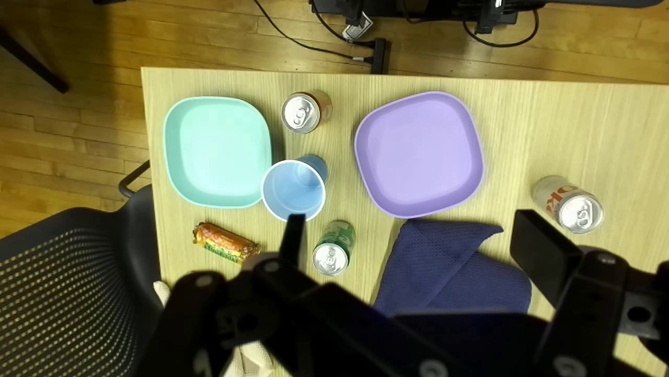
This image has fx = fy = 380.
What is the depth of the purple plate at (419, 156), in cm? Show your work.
Real size ≈ 18.4 cm
Edges: (361, 174), (478, 135)
Size in the image = √((478 - 361)² + (174 - 135)²) = 123 px
Distance from the camera = focal length · real size / size in the image = 380 · 18.4 / 123 = 56.8 cm
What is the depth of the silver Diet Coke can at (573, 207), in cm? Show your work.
Real size ≈ 10.5 cm
Edges: (534, 185), (600, 223)
Size in the image = √((600 - 534)² + (223 - 185)²) = 76 px
Distance from the camera = focal length · real size / size in the image = 380 · 10.5 / 76 = 52.5 cm
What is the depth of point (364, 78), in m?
0.59
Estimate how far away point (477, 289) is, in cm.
61.0
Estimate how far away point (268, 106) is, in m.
0.63
